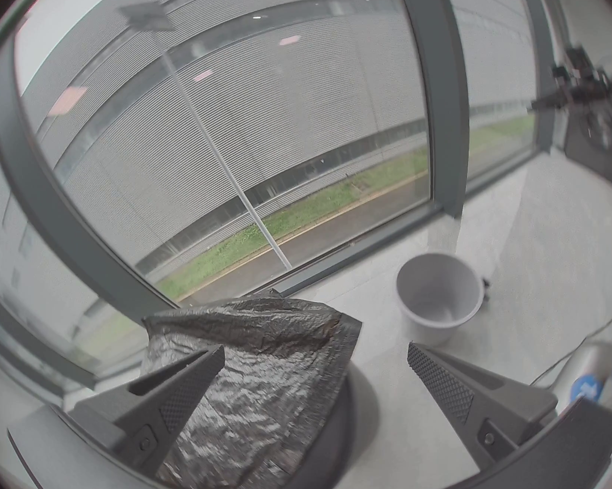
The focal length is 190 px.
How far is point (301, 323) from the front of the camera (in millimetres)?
207

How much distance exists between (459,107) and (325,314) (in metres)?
0.828

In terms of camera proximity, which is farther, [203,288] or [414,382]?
[203,288]

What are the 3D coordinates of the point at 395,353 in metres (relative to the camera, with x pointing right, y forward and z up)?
(0.284, 0.526, -0.346)

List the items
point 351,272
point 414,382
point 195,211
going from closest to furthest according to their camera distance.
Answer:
1. point 414,382
2. point 195,211
3. point 351,272

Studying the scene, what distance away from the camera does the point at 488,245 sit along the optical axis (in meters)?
0.640

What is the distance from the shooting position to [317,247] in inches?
33.52

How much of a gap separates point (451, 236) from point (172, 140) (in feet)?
3.726

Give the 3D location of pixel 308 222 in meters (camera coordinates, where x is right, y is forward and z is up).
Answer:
(0.009, 0.772, 0.088)

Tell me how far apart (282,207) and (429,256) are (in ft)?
1.681

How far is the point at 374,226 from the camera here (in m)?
0.882

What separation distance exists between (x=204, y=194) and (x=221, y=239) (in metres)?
0.180

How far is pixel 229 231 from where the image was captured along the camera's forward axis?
0.690m

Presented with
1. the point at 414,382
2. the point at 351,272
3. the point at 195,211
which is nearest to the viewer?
the point at 414,382

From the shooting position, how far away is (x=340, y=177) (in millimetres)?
706

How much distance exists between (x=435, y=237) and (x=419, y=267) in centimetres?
41.8

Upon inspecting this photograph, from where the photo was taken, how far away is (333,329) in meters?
0.203

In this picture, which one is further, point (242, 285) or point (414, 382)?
point (242, 285)

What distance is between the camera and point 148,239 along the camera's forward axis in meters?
0.594

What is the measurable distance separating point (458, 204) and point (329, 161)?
643 mm

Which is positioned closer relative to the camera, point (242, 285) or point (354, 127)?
point (354, 127)

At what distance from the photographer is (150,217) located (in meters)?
0.562

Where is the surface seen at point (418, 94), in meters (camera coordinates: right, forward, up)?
(0.443, 0.585, 0.608)
